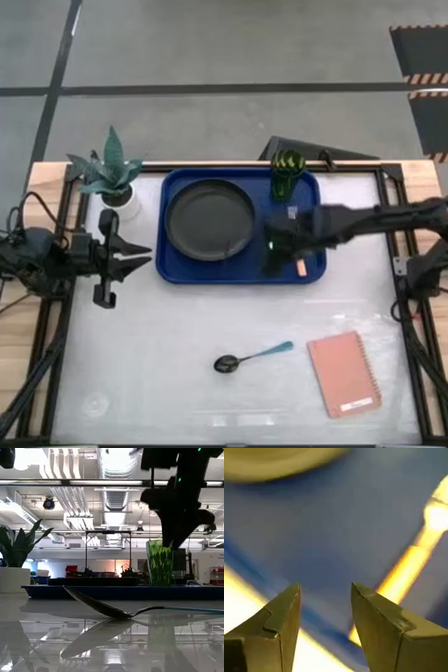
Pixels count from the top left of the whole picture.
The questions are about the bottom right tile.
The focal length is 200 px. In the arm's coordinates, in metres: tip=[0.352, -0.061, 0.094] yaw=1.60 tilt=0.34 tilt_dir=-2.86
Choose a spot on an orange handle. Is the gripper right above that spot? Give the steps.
Orange handle: pixel (427, 541)
Where the gripper would land: (330, 574)
Offset right in the image ≈ 0.099 m
Offset up in the image ≈ 0.034 m
Image right, in the arm's axes = (cos(yaw), sin(yaw)) = (cos(1.60), sin(1.60)) = (-0.029, 1.000)
Image up, in the arm's axes = (-sin(yaw), cos(yaw)) = (-1.000, -0.029)
Move = offset right × image right + offset up × image up = 0.099 × (-0.029, 1.000) + 0.034 × (-1.000, -0.029) = (-0.037, 0.098) m
Target = tip + move = (0.352, -0.061) + (-0.037, 0.098) = (0.315, 0.037) m
Distance to move = √((-0.037)² + 0.098²) = 0.105 m
Lined up (within 0.02 m)? 0.105 ≥ 0.02, so no
